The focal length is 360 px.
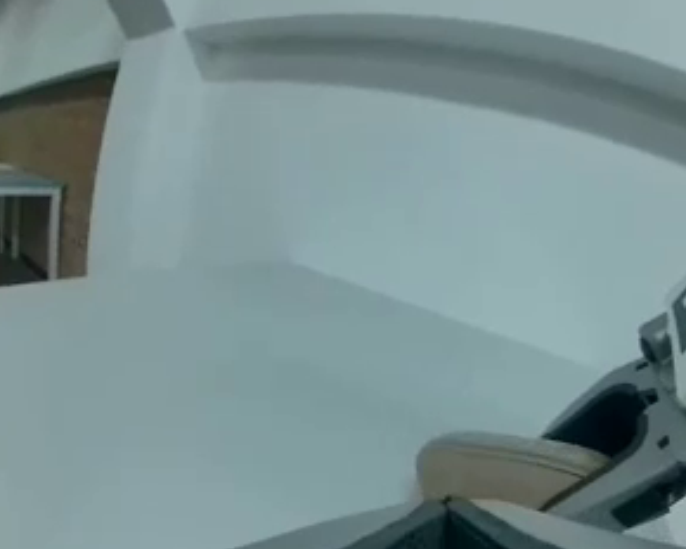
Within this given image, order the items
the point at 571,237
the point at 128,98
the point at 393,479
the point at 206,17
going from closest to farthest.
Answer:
1. the point at 393,479
2. the point at 571,237
3. the point at 206,17
4. the point at 128,98

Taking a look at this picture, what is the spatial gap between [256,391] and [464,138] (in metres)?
0.797

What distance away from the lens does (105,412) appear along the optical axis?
32.2 centimetres

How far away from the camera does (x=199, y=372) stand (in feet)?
1.423

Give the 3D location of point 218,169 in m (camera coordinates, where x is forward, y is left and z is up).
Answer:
(1.331, 0.461, 0.386)

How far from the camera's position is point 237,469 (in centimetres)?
29.0

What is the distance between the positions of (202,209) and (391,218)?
0.780 m

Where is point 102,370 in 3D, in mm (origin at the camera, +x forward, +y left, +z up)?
(390, 283, -102)

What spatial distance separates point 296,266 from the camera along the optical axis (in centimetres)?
113.9

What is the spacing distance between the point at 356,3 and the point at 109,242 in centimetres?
125.3

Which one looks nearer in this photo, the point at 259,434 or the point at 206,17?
the point at 259,434

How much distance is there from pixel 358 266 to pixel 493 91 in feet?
1.996

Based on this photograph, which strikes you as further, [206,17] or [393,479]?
[206,17]

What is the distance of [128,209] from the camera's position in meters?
1.337

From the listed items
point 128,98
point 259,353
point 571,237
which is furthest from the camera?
point 128,98

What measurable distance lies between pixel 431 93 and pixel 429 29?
0.168 m

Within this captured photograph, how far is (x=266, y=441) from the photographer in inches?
13.17

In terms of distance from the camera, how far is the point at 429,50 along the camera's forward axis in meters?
0.916

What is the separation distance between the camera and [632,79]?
627 mm

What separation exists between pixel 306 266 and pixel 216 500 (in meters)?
0.922

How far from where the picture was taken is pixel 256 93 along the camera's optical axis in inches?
48.37

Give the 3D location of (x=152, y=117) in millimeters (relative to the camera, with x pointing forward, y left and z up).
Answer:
(1265, 708, 574)

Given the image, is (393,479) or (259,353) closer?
(393,479)
